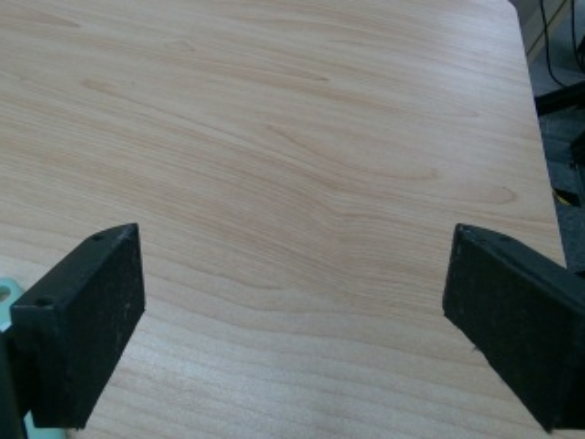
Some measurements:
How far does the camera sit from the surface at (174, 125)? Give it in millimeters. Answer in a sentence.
Relative to the camera, the surface at (174, 125) sits at a depth of 220 millimeters.

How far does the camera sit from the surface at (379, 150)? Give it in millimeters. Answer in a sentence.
Relative to the camera, the surface at (379, 150) sits at a depth of 229 millimeters.

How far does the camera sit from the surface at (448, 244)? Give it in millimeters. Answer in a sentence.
Relative to the camera, the surface at (448, 244) sits at a depth of 199 millimeters.

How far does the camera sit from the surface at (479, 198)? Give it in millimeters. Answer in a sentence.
Relative to the camera, the surface at (479, 198) sits at a depth of 219 millimeters.

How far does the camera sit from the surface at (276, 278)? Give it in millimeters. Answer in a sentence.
Relative to the camera, the surface at (276, 278) sits at a depth of 175 millimeters.

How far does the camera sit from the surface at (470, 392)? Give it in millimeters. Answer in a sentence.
Relative to the camera, the surface at (470, 392) sits at a depth of 159 millimeters.

